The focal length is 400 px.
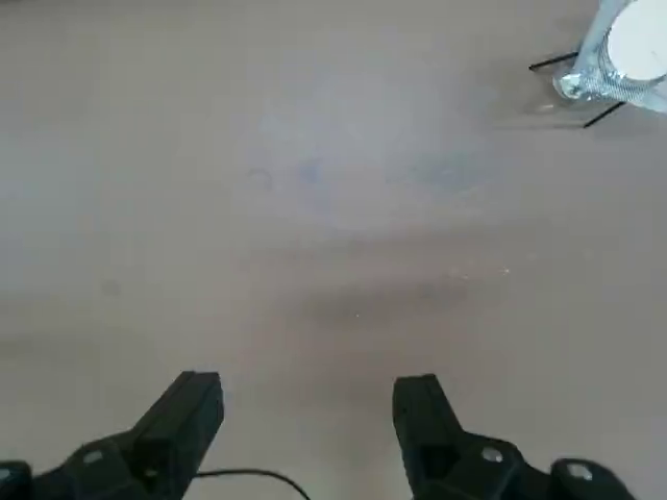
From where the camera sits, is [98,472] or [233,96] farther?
[233,96]

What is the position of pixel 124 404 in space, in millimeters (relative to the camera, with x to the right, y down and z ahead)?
(-359, 255, 677)

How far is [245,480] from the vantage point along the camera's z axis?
691 millimetres

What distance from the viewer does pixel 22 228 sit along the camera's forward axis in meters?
0.632

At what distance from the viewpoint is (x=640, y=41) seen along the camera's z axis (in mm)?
426

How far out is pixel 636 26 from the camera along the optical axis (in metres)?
0.424

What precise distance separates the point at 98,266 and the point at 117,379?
7.66 inches

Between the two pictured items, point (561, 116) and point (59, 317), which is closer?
point (561, 116)

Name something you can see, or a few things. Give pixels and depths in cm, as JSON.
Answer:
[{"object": "tripod", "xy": [637, 42], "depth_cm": 42.7}, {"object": "lamp", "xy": [585, 83], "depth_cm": 43.7}]

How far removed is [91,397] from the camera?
678mm

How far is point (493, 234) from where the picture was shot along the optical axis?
597mm

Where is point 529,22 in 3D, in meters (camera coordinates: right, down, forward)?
(0.263, -0.316, 0.544)

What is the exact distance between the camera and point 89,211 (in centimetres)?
62.2

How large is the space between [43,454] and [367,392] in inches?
22.88

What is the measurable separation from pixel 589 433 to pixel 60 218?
0.906 meters

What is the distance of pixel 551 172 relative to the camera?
57.7 centimetres

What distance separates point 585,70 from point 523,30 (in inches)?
6.06
